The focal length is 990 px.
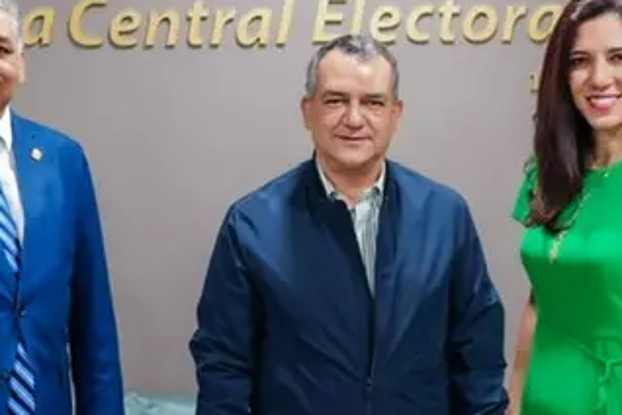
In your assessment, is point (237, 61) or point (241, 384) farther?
point (237, 61)

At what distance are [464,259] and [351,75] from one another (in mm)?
342

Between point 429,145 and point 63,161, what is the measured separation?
1415 millimetres

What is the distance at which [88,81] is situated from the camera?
275 cm

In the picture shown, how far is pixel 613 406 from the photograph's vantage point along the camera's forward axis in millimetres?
1502

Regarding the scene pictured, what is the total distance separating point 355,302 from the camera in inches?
58.2

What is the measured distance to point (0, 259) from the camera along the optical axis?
147 cm

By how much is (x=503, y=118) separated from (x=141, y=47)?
40.5 inches

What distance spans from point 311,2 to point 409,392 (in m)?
1.52

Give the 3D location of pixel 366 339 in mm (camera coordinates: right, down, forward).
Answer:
(83, 196, 1480)

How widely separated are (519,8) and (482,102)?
0.90ft

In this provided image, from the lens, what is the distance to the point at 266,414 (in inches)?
59.6

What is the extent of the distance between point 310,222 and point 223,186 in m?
1.31

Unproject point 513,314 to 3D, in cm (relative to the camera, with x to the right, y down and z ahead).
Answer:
(59, 31, 289)

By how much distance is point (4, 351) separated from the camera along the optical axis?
147 cm

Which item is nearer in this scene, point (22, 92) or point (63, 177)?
point (63, 177)

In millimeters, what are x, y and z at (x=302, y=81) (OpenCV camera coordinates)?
(-25, -350, 2755)

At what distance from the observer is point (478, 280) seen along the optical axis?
1.56 meters

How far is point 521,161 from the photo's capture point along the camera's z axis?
2.83 metres

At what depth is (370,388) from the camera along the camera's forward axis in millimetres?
1475
